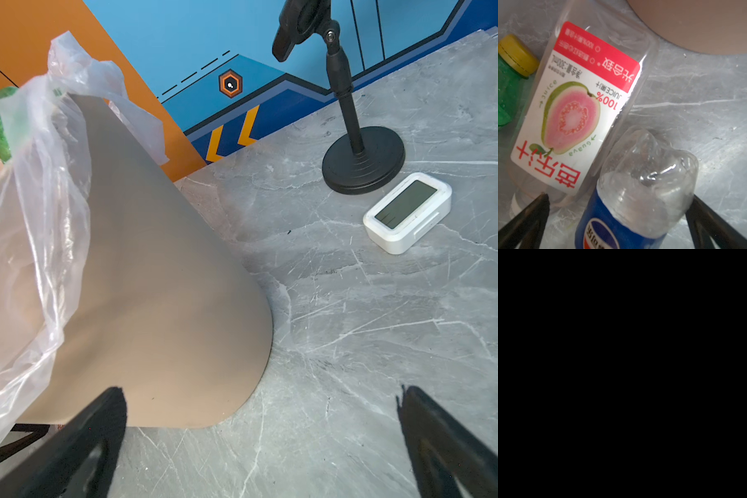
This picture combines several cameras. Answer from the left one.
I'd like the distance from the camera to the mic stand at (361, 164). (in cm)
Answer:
37.8
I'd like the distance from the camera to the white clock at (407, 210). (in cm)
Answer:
30.0
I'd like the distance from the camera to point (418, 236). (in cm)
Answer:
30.0
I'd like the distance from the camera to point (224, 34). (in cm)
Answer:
44.9
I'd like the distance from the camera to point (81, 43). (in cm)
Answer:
45.9
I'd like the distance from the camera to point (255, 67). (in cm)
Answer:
48.6
